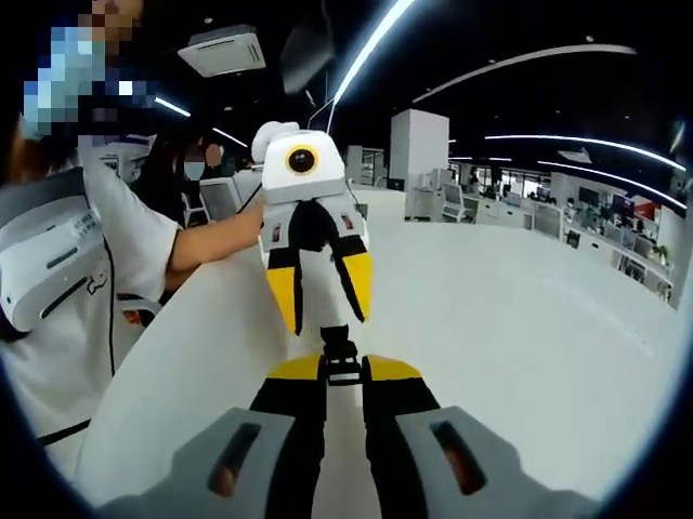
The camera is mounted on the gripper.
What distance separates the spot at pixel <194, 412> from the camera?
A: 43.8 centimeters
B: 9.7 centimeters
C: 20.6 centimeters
B: 9.7 centimeters
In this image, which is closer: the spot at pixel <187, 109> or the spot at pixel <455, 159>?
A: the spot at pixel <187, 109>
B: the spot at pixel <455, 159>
A: the spot at pixel <187, 109>
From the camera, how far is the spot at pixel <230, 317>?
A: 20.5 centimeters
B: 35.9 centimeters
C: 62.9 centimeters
A: 20.5 centimeters
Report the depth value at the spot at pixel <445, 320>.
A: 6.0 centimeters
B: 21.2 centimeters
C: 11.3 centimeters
B: 21.2 centimeters
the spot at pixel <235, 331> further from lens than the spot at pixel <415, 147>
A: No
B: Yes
A: No
